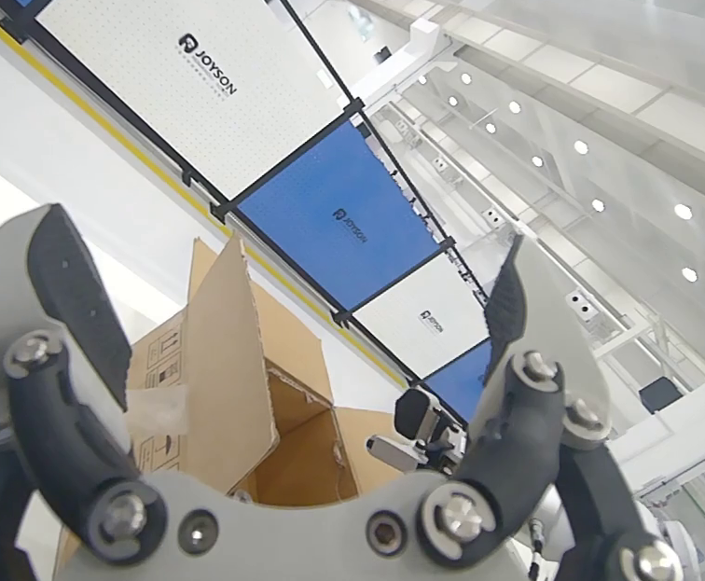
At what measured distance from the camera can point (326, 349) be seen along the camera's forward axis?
322.1 cm

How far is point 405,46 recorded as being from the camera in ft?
24.72

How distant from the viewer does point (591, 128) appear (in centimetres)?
701.0

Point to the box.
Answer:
[238,372]

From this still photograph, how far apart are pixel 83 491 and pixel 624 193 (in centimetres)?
875.9

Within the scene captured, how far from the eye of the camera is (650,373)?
7.36 metres

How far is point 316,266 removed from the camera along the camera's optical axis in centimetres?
337.2

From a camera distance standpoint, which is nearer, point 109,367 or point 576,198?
point 109,367

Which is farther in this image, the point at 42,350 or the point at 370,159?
the point at 370,159

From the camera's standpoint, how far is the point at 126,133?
2246 mm

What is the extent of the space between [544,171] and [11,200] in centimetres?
885.8

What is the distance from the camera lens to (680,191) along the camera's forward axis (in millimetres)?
6600

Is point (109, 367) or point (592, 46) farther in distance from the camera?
point (592, 46)

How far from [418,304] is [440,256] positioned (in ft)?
1.65

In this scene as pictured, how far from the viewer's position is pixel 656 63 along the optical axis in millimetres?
6119

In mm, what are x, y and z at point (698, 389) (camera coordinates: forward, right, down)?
(6700, 4696, 1340)

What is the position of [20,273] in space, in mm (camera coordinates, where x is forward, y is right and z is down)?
(75, -61, -2)

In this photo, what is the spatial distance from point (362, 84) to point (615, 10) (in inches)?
149.63
